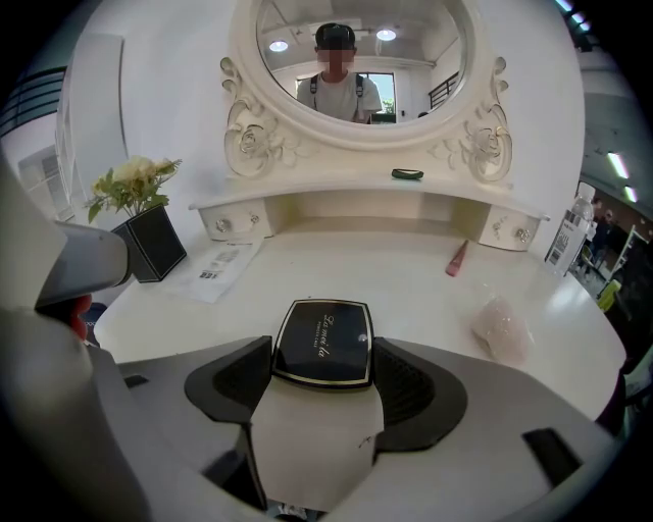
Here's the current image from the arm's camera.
Quick one: depth of the point at x=259, y=260? No need to be exact. -> ~9 in
Which is closer to where the photo was taken from, the point at x=314, y=201 or the point at x=355, y=127? -> the point at x=355, y=127
What depth does the camera see the point at x=321, y=265 at? No need to be exact. -> ~8 in
depth of the point at x=425, y=311
No need to be exact. -> ~5 in
please estimate depth for the point at x=197, y=247
No need to be exact. -> ~11 in
